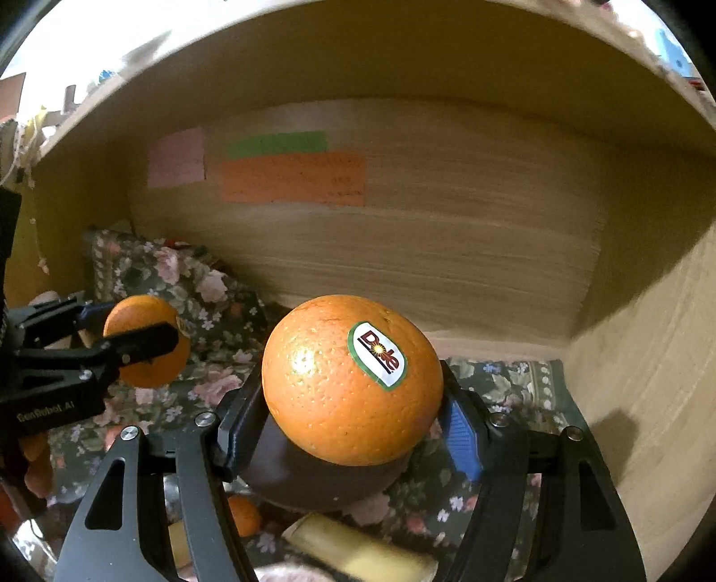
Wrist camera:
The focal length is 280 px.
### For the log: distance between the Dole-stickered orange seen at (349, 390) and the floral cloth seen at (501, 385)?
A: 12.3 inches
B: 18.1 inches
A: 12.3 inches

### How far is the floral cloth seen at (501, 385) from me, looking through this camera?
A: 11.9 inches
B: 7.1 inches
A: 11.9 inches

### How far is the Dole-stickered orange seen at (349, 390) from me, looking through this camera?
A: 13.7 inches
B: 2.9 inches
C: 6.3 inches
B: 2.9 inches

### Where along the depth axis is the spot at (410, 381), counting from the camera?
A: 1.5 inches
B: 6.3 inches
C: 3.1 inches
C: 3.1 inches

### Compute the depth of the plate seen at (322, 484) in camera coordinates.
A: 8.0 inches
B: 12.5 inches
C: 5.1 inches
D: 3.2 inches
A: 8.0 inches

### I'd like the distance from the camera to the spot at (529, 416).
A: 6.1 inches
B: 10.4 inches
B: 10.4 inches

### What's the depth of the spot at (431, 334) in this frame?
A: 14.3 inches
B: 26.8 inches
A: 14.3 inches

